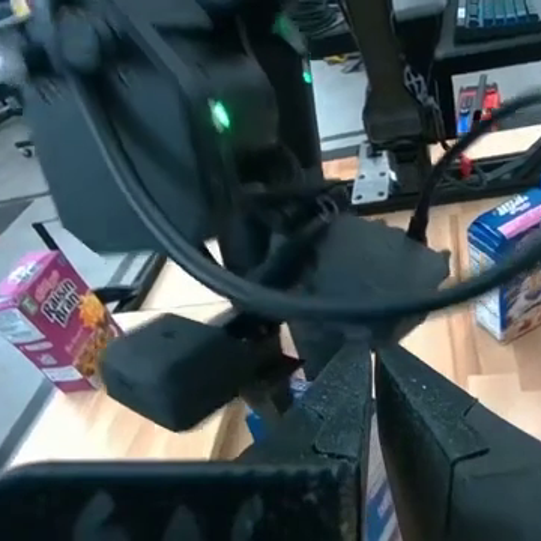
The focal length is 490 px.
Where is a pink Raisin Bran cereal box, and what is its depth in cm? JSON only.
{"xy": [44, 308], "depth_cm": 42.4}
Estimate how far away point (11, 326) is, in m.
0.415
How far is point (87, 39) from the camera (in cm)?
12.6
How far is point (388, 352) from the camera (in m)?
0.096
